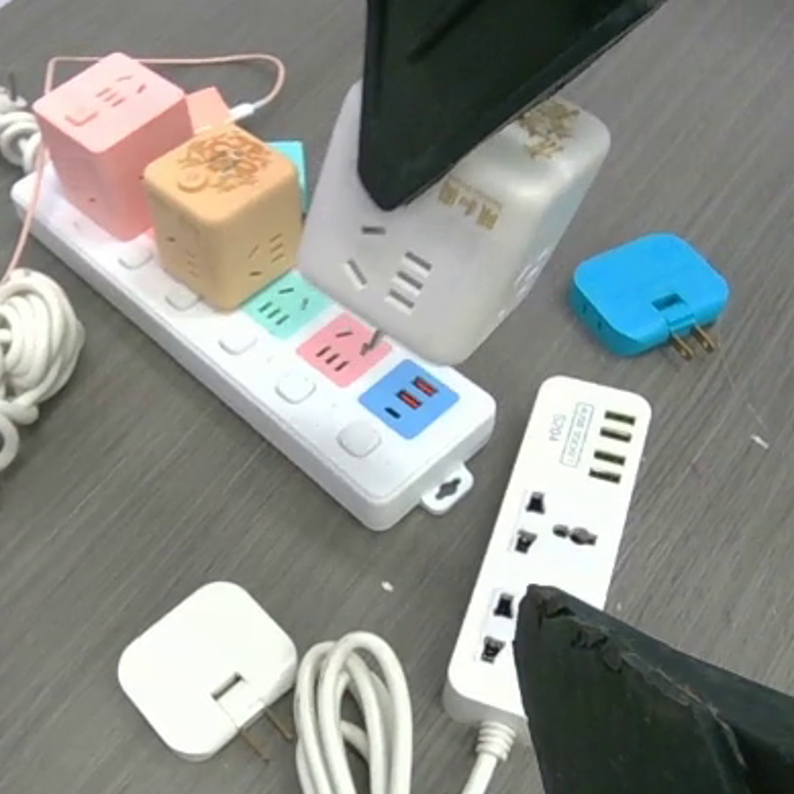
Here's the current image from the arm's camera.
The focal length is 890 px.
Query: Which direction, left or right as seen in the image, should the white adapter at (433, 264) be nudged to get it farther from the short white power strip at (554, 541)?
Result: Left
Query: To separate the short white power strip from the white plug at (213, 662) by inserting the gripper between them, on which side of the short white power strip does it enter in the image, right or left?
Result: Left
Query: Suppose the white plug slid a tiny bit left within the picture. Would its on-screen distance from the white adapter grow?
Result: Yes
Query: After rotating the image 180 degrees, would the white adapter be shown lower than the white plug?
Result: Yes
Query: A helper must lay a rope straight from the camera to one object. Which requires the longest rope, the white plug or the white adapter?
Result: The white plug
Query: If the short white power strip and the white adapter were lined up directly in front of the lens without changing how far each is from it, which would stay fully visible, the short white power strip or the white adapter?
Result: The white adapter
